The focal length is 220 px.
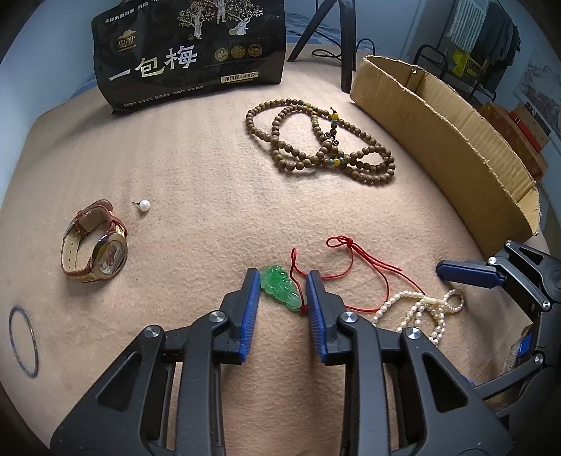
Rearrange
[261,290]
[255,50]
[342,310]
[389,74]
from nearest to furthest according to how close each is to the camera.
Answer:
[342,310], [261,290], [255,50], [389,74]

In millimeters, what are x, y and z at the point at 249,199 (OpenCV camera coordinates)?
(-22, -15, 148)

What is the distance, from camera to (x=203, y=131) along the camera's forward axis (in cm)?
18.2

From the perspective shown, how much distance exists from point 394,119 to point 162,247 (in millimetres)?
240

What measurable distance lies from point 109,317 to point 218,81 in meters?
0.26

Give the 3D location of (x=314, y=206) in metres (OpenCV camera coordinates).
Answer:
(0.023, -0.011, 0.150)

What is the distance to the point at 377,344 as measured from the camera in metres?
0.06

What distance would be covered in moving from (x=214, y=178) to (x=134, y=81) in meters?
0.18

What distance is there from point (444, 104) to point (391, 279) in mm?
309

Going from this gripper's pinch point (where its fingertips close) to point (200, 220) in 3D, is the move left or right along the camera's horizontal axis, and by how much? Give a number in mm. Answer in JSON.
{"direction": "left", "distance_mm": 54}

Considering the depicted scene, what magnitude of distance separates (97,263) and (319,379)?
0.488 ft

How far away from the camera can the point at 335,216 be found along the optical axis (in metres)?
0.15

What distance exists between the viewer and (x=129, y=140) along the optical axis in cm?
17.2

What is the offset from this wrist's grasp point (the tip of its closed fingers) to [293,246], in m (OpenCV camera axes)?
(0.008, -0.019, 0.003)

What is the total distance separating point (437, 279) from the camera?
12.9 centimetres

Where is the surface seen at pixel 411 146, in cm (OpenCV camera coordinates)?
(13.5, -7.8, 18.4)

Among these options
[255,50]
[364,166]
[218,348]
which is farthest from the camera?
[255,50]

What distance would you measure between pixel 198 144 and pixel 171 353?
0.538 ft

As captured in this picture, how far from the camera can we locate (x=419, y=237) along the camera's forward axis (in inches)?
5.70

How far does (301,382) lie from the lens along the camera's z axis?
0.310ft

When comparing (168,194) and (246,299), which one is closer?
(246,299)

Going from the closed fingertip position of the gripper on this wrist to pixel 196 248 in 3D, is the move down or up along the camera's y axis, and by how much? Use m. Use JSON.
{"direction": "up", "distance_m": 0.018}

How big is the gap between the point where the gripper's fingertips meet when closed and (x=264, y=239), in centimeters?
2.6

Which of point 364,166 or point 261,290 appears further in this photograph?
point 364,166

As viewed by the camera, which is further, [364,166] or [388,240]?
[364,166]

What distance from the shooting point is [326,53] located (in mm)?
340

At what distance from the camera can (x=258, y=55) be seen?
0.656ft
